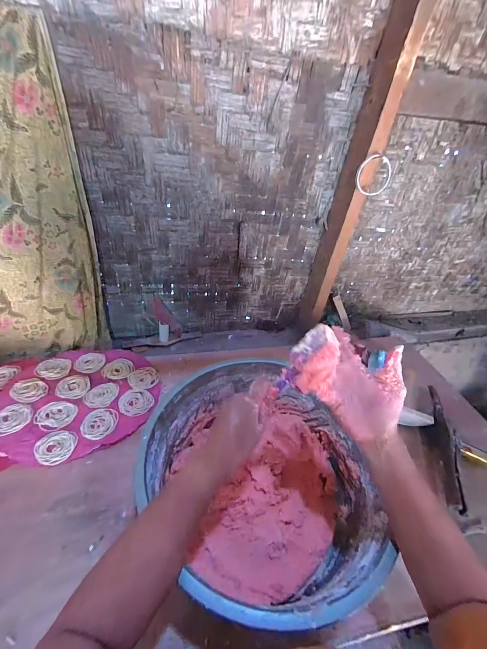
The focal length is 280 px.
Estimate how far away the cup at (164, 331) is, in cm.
98.1
